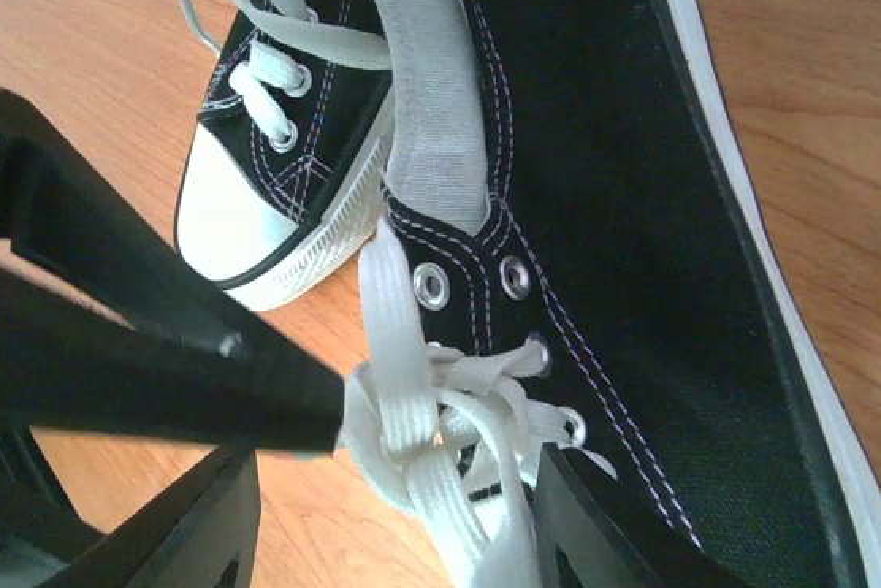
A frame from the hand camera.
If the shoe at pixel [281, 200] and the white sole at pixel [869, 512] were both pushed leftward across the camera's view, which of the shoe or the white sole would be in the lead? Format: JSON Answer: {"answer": "the shoe"}
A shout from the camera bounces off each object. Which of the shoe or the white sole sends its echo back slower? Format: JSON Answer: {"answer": "the shoe"}
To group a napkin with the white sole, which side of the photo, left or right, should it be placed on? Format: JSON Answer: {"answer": "right"}
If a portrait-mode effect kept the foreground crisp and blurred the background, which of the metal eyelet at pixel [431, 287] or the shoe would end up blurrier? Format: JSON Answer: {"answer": "the shoe"}
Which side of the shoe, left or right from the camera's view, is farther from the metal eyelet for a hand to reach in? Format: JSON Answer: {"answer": "left"}
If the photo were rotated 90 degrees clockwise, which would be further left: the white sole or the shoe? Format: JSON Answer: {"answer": "the white sole"}
